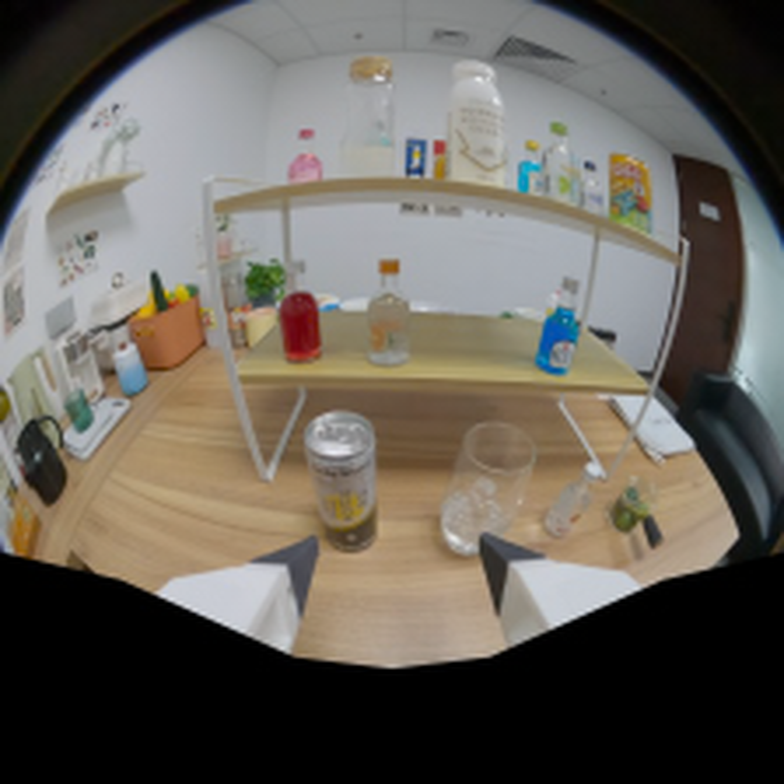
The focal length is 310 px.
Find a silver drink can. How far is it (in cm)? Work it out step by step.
Pixel: (344, 481)
Endpoints: (316, 481), (376, 481)
Span in the image = 376 - 316 = 60 px
Physical span ≈ 4.7 cm
Distance from the camera = focal length × physical span / span in the image = 310 × 4.7 / 60 = 24.3 cm
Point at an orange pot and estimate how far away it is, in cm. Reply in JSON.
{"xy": [169, 330], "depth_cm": 57.0}
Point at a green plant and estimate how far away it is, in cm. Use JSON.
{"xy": [264, 281], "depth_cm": 129.1}
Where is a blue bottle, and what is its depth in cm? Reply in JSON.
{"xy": [558, 334], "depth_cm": 26.3}
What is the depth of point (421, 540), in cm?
30.0
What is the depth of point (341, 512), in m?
0.242
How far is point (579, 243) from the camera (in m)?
1.727
